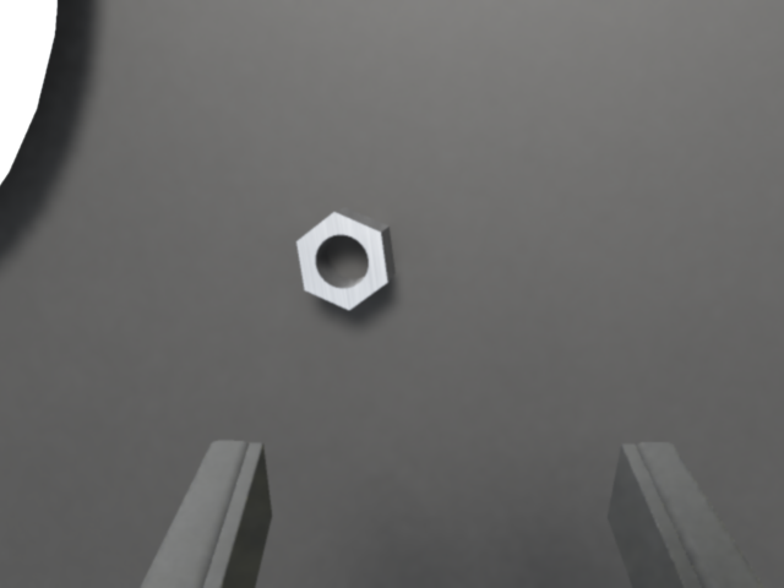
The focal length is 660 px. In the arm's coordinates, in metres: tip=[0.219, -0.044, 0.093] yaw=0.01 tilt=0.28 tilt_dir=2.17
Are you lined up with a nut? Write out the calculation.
Nut: pixel (325, 273)
Spot straight below the gripper: (476, 315)
Gap right in the image ≈ -0.046 m
Gap up in the image ≈ 0.014 m
Image right, in the arm's axes = (cos(yaw), sin(yaw)) = (cos(0.01), sin(0.01)) = (1.000, 0.010)
Image up, in the arm's axes = (-sin(yaw), cos(yaw)) = (-0.010, 1.000)
Move = gap right × image right + gap up × image up = -0.046 × (1.000, 0.010) + 0.014 × (-0.010, 1.000) = (-0.046, 0.014) m
New position = tip + move = (0.219, -0.044) + (-0.046, 0.014) = (0.173, -0.030) m
Length of the move = √((-0.046)² + 0.014²) = 0.048 m
Lined up (within 0.02 m)? 0.048 ≥ 0.02, so no
